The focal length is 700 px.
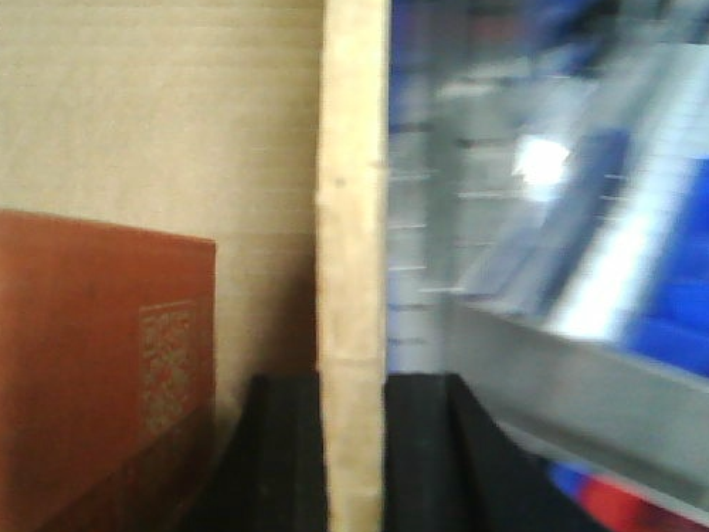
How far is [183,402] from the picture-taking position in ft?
0.612

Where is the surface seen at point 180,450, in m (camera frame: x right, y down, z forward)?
(-0.046, 0.048, 0.188)

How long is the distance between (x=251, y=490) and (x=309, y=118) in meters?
0.204

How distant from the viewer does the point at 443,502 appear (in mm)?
81

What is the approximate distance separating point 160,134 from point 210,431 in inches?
4.46

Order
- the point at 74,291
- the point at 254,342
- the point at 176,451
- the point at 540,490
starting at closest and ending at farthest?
the point at 540,490 → the point at 74,291 → the point at 176,451 → the point at 254,342

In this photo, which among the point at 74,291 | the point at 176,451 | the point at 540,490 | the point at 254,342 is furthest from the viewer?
the point at 254,342

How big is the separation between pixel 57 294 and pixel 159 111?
0.169 metres

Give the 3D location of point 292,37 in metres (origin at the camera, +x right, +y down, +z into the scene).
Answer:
(-0.024, -0.089, 0.268)

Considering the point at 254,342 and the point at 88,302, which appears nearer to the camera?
the point at 88,302

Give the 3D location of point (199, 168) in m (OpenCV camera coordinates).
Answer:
(-0.059, -0.038, 0.267)

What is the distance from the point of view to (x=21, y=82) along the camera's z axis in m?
0.275

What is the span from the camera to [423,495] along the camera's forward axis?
8.3cm

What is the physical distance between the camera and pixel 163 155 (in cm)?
26.7

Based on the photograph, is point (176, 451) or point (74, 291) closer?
point (74, 291)

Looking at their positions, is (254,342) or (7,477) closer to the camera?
(7,477)

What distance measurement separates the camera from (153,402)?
0.515 ft

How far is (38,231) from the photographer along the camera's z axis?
11.0 cm

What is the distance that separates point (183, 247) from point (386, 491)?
11.1 centimetres

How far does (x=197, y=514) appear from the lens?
0.079 metres

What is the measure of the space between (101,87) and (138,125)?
0.021 m

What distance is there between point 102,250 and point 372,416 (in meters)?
0.062

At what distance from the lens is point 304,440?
0.091 m
